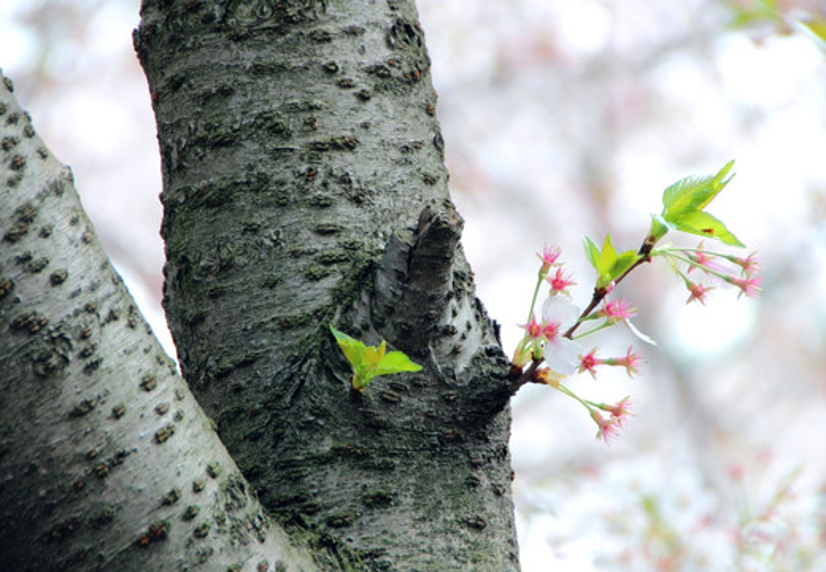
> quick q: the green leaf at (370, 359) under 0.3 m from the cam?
No.
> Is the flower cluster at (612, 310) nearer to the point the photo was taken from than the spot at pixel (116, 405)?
No.
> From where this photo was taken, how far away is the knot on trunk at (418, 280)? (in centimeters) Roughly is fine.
~48 cm.
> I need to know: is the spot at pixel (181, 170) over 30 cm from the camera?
Yes.
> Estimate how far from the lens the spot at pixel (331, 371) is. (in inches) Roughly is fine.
~20 in.
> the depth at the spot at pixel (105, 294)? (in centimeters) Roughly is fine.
~44 cm.
